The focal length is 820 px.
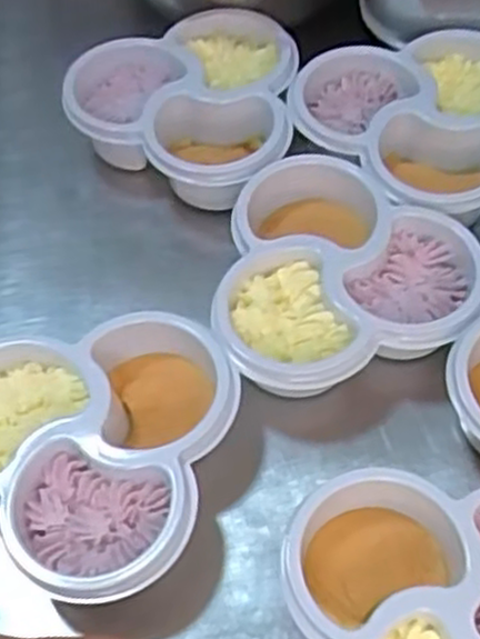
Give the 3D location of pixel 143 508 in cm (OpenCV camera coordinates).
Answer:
(-4.4, 8.7, 37.2)

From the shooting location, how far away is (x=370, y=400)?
1.439 ft

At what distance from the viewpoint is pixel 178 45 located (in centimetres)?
52.7

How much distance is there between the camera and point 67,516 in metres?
0.368

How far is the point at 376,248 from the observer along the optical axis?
42.8 cm

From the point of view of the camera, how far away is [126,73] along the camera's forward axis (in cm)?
52.6

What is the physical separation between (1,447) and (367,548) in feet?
0.590

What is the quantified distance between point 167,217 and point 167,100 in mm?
67

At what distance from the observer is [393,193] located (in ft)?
1.481

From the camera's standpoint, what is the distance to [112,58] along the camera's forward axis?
1.714 ft

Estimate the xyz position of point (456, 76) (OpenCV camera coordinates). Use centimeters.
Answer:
(13.5, -15.0, 51.6)

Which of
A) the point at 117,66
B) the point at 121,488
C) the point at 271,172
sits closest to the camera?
the point at 121,488

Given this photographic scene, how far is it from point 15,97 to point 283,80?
190 millimetres

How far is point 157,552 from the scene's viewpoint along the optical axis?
347 millimetres

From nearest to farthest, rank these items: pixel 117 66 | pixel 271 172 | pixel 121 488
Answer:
pixel 121 488 < pixel 271 172 < pixel 117 66

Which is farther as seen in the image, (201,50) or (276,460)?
(201,50)

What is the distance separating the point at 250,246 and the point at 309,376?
81mm

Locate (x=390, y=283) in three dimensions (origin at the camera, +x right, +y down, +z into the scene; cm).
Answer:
(8.0, -1.8, 43.1)

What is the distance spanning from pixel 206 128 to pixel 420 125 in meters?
0.128

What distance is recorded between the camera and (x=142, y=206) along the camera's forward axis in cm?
50.5

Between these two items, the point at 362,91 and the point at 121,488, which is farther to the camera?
the point at 362,91

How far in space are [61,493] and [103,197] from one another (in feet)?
0.677

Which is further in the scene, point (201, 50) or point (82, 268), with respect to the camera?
point (201, 50)
